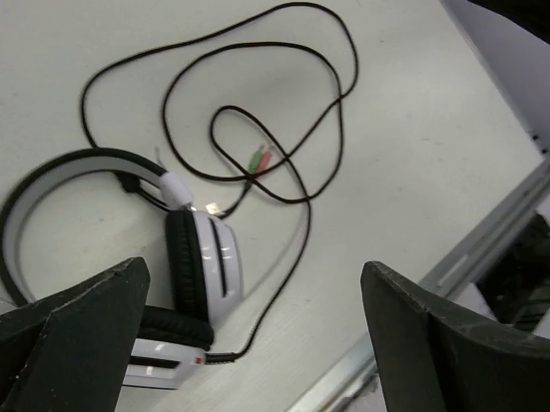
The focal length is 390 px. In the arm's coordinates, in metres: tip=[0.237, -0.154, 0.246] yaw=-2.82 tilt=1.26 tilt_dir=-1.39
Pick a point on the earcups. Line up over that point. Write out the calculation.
Earcups: pixel (200, 266)
Going straight down, the gripper lands at: (179, 312)
Gap right in the image ≈ 0.011 m
Gap up in the image ≈ 0.033 m
Image right, in the arm's axes = (cos(yaw), sin(yaw)) = (cos(-2.82), sin(-2.82)) = (-0.949, -0.316)
Image up, in the arm's axes = (-sin(yaw), cos(yaw)) = (0.316, -0.949)
Move = gap right * image right + gap up * image up = 0.011 * (-0.949, -0.316) + 0.033 * (0.316, -0.949) = (0.000, -0.035) m
Target = tip + move = (0.237, -0.154) + (0.000, -0.035) = (0.237, -0.189) m
Distance to move = sqrt(0.000^2 + (-0.035)^2) = 0.035 m
Lined up before the move (within 0.02 m)? 0.035 >= 0.02, so no
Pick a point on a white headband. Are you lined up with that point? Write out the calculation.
White headband: pixel (55, 172)
Going straight down, the gripper lands at: (179, 312)
Gap right in the image ≈ -0.102 m
Gap up in the image ≈ 0.117 m
Image right, in the arm's axes = (cos(yaw), sin(yaw)) = (cos(-2.82), sin(-2.82)) = (-0.949, -0.316)
Image up, in the arm's axes = (-sin(yaw), cos(yaw)) = (0.316, -0.949)
Move = gap right * image right + gap up * image up = -0.102 * (-0.949, -0.316) + 0.117 * (0.316, -0.949) = (0.134, -0.079) m
Target = tip + move = (0.237, -0.154) + (0.134, -0.079) = (0.371, -0.233) m
Distance to move = sqrt(0.134^2 + (-0.079)^2) = 0.156 m
Lined up (within 0.02 m)? 0.156 >= 0.02, so no
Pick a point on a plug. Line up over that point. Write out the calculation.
Plug: pixel (263, 159)
Going straight down, the gripper lands at: (179, 312)
Gap right in the image ≈ 0.093 m
Gap up in the image ≈ 0.181 m
Image right, in the arm's axes = (cos(yaw), sin(yaw)) = (cos(-2.82), sin(-2.82)) = (-0.949, -0.316)
Image up, in the arm's axes = (-sin(yaw), cos(yaw)) = (0.316, -0.949)
Move = gap right * image right + gap up * image up = 0.093 * (-0.949, -0.316) + 0.181 * (0.316, -0.949) = (-0.031, -0.201) m
Target = tip + move = (0.237, -0.154) + (-0.031, -0.201) = (0.206, -0.355) m
Distance to move = sqrt((-0.031)^2 + (-0.201)^2) = 0.203 m
Lined up before the move (within 0.02 m)? 0.203 >= 0.02, so no
